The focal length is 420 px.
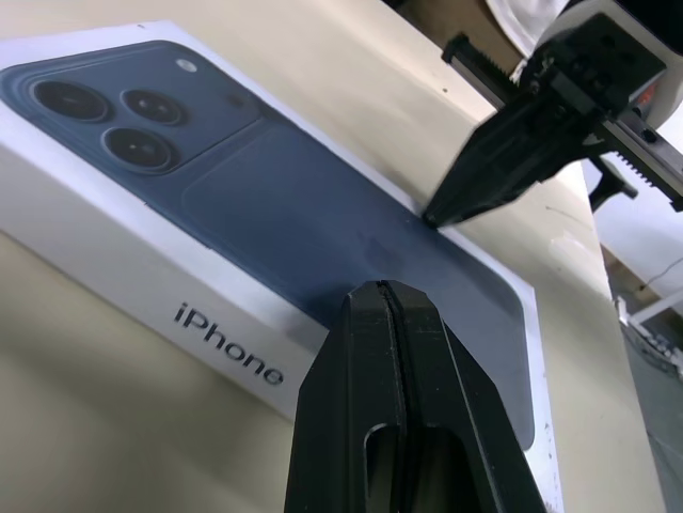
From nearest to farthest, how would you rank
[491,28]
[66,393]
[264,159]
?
[66,393], [264,159], [491,28]

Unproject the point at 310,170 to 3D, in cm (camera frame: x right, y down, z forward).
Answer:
(-1.1, -3.0, 14.7)

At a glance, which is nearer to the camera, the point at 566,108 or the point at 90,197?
the point at 90,197

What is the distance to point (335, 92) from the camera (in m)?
0.277

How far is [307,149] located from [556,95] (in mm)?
95

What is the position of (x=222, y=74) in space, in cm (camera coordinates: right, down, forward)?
(-4.5, -6.9, 15.8)

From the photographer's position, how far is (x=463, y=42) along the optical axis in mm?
189

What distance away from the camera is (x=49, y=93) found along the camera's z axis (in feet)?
0.340

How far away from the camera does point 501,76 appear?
182 millimetres

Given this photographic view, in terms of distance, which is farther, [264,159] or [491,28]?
[491,28]

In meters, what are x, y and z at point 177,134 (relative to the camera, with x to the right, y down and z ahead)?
(-0.047, -0.035, 0.120)

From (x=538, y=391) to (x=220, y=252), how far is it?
0.108 metres

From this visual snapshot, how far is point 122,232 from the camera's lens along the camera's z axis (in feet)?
0.303

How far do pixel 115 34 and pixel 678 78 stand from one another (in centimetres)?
19.4

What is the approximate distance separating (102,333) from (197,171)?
4.8 centimetres

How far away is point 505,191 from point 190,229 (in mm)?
115

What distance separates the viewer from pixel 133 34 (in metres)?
0.143

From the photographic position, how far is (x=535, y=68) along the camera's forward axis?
0.156 metres

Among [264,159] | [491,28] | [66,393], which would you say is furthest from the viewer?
[491,28]

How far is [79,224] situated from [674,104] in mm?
196

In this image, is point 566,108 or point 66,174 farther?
point 566,108

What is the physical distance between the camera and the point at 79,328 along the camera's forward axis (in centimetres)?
9.7

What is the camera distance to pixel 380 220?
5.92 inches
